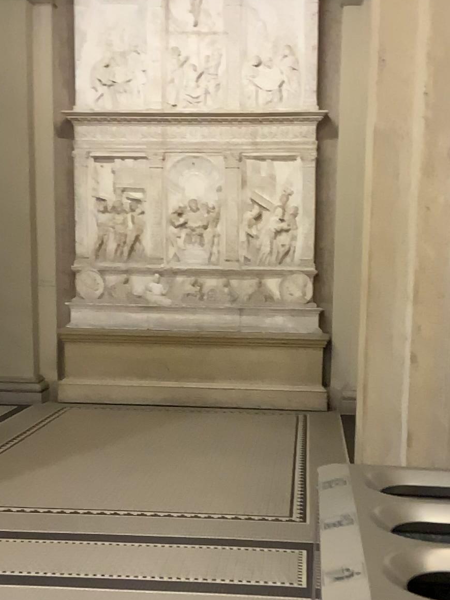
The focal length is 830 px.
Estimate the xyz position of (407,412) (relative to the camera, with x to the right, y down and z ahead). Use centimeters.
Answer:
(79, 49, 355)

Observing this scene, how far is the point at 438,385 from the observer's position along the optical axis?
11.3 ft

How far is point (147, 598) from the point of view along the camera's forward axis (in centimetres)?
358

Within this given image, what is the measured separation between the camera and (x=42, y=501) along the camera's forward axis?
4816 millimetres

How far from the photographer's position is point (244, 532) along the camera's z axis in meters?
4.40

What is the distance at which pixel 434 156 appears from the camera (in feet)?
11.2

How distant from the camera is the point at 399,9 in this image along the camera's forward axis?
3534mm

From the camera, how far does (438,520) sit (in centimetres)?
168

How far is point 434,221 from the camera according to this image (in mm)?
3429

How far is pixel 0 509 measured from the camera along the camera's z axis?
4695 millimetres

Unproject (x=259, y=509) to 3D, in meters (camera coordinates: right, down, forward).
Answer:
(0.20, 1.21, 4.71)

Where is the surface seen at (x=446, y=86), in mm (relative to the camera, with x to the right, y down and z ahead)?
(889, -855, 3375)
